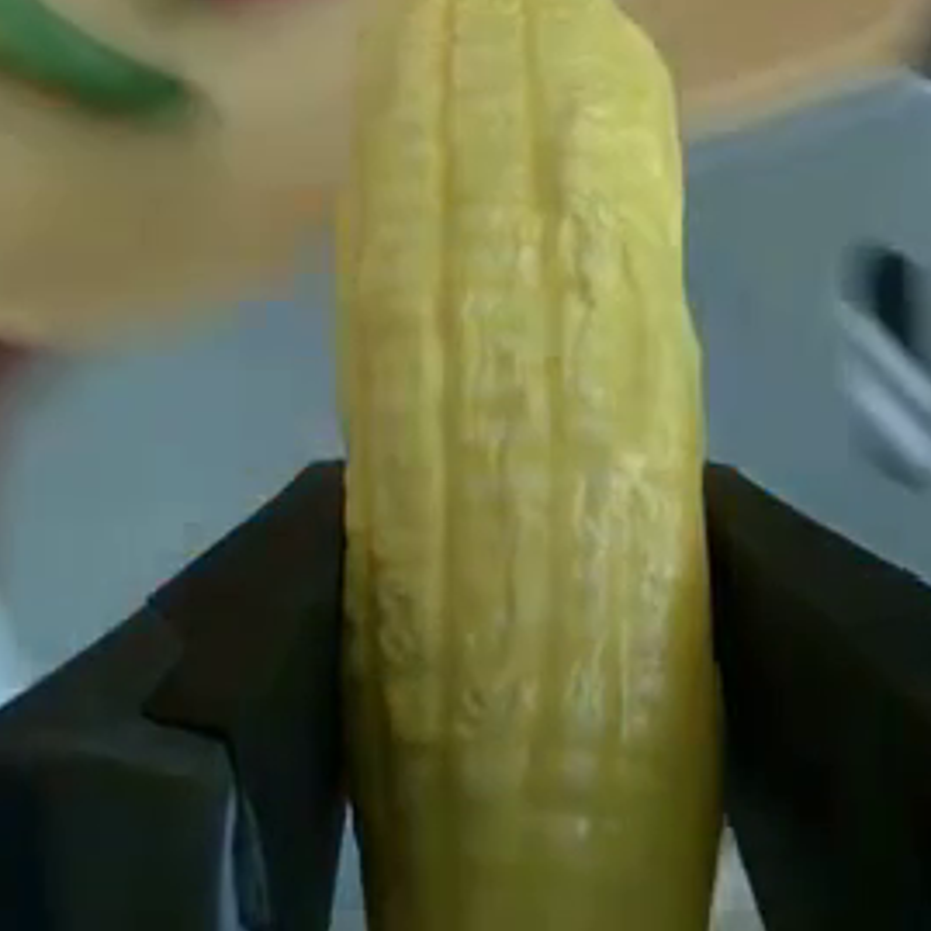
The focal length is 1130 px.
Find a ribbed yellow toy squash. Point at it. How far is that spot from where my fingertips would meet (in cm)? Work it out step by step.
Where the fingertips would meet: pixel (520, 522), depth ≈ 11.0 cm
Ribbed yellow toy squash: pixel (524, 417), depth ≈ 8.3 cm
Ahead = object depth - fingertip depth = 8.3 - 11.0 = -2.7 cm
Right of the fingertips ≈ -0.2 cm
Down from the fingertips ≈ -1.2 cm
Straight-line distance = sqrt(ahead^2 + right^2 + down^2) = sqrt((-2.7)^2 + (-0.2)^2 + (-1.2)^2) = 3.0 cm
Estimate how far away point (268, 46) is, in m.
0.220
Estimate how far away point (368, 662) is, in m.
0.083
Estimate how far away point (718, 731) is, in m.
0.085
